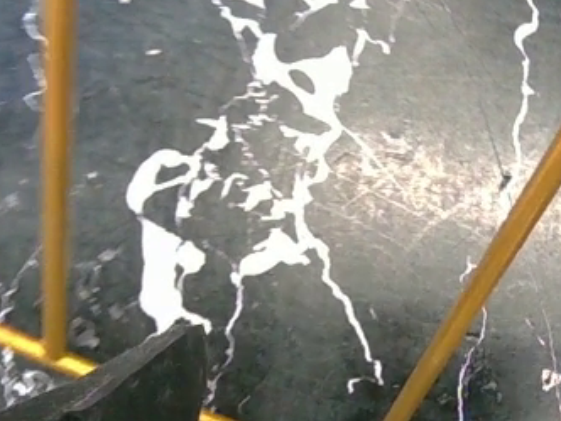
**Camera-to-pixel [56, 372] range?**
21.7 cm

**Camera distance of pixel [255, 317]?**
21.1 cm

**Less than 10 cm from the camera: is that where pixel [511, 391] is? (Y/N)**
N

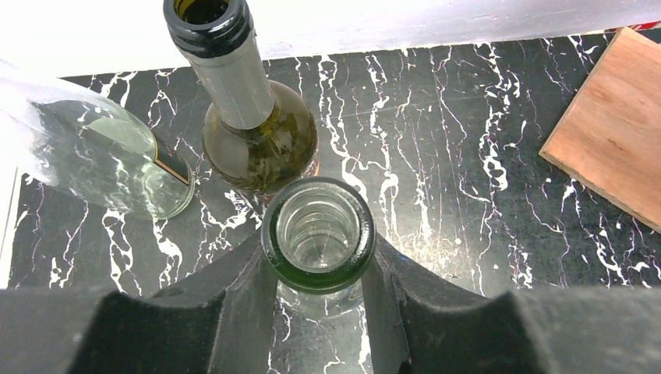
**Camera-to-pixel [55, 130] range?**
21.3 cm

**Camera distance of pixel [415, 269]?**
9.2 cm

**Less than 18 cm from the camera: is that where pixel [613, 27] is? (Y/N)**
N

